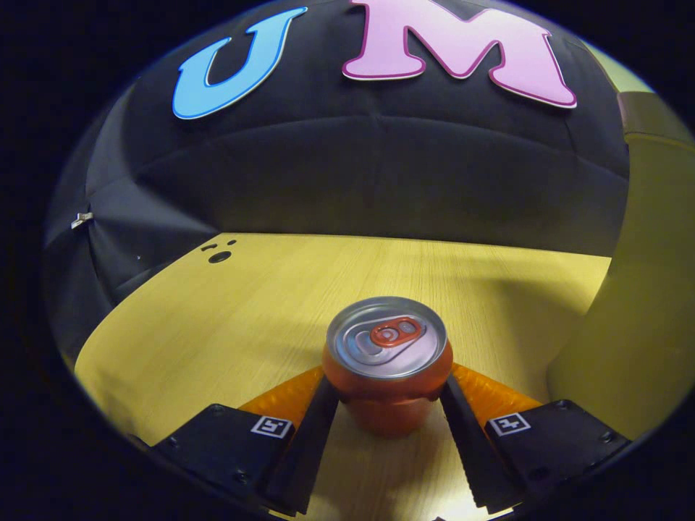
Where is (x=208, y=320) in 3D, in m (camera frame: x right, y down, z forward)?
(-0.202, 0.092, 0.276)

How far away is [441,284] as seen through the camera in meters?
0.316

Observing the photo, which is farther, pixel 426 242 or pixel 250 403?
pixel 426 242

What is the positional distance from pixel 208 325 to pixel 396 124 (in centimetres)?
41.4

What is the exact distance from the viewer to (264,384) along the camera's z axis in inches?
7.36

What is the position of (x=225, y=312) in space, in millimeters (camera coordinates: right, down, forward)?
(-179, 81, 295)

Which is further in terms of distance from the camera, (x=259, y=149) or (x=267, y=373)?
(x=259, y=149)

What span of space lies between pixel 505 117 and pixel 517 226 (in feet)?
0.777

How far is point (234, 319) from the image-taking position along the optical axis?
0.280 m

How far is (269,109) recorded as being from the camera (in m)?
0.295

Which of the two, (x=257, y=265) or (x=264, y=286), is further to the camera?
(x=257, y=265)

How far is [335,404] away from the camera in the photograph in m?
0.108

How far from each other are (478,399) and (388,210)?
0.378 metres

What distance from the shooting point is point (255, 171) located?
0.404 metres

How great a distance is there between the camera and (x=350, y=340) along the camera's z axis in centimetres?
10.0

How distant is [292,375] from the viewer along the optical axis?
7.82 inches

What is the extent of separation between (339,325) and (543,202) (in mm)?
414
